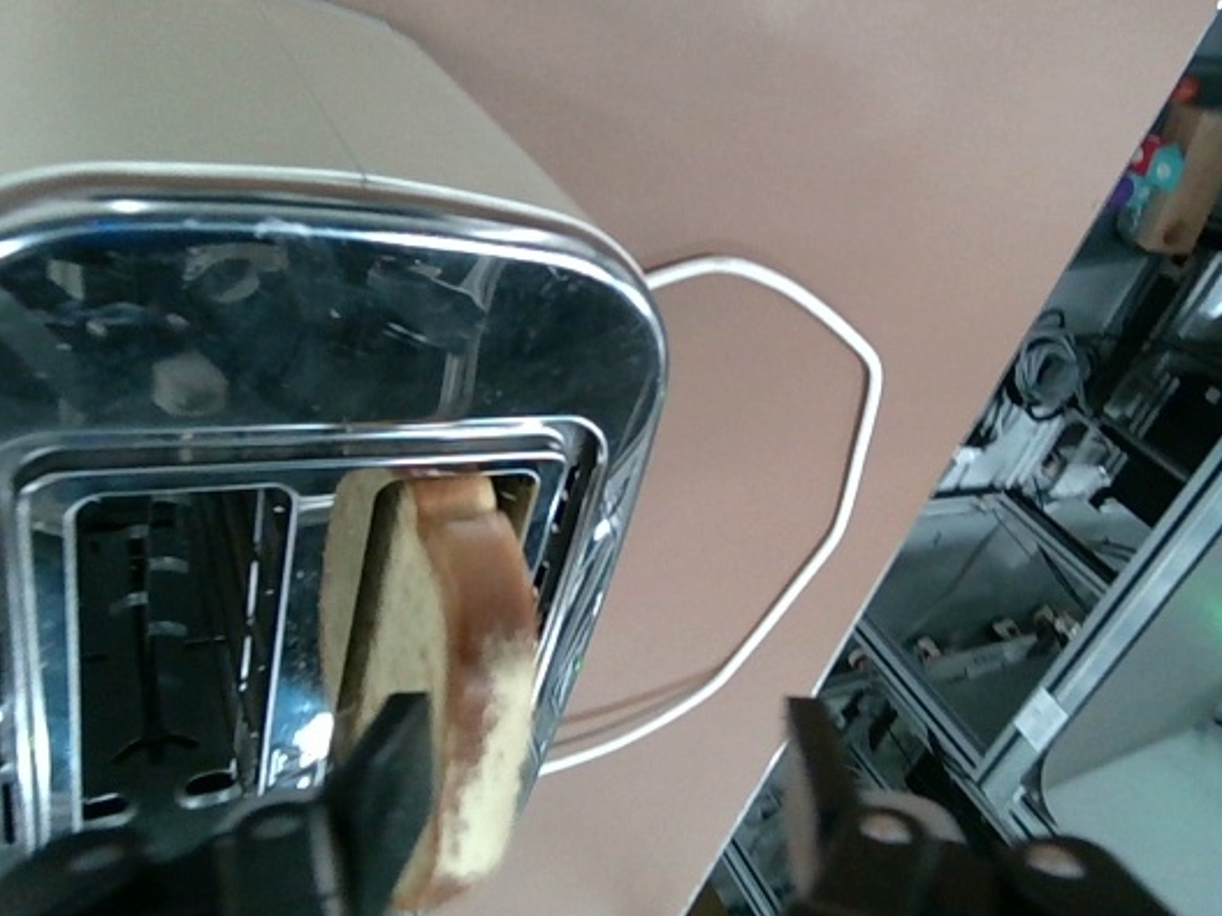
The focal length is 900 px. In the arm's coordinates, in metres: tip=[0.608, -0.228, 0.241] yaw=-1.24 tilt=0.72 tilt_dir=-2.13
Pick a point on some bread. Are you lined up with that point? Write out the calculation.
Bread: at (448, 699)
Spot straight below the gripper: (544, 616)
Offset right in the picture ~ -0.023 m
Offset up in the picture ~ -0.007 m
Picture right, in the arm's axes = (cos(yaw), sin(yaw)) = (cos(-1.24), sin(-1.24)) = (0.325, -0.946)
Picture up, in the arm's axes = (-sin(yaw), cos(yaw)) = (0.946, 0.325)
Move = offset right * picture right + offset up * picture up = -0.023 * (0.325, -0.946) + (-0.007) * (0.946, 0.325) = (-0.014, 0.019) m
New position = tip + move = (0.608, -0.228) + (-0.014, 0.019) = (0.594, -0.209) m
Length of the move = sqrt((-0.014)**2 + 0.019**2) = 0.024 m
Lined up (within 0.02 m)? 0.024 >= 0.02, so no
